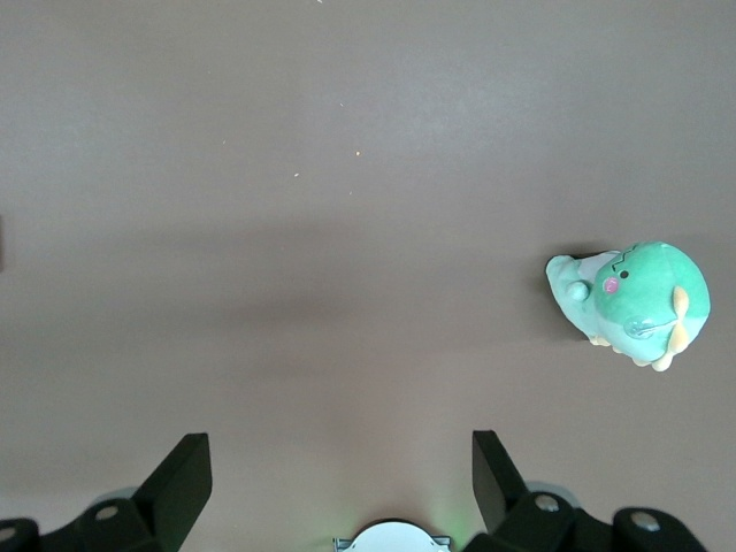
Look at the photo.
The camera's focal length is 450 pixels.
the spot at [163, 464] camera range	0.13 m
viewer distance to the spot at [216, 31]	0.52 m
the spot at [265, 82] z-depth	0.54 m
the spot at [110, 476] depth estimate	0.69 m
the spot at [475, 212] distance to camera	0.58 m
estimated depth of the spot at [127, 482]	0.70 m
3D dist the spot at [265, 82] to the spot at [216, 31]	0.08 m
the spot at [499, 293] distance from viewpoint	0.61 m
